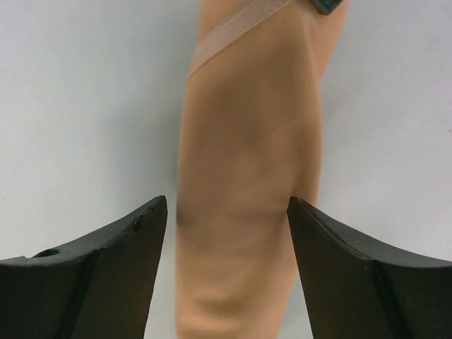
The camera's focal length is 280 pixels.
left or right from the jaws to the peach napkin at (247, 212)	Right.
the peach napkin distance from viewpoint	15.2 cm.
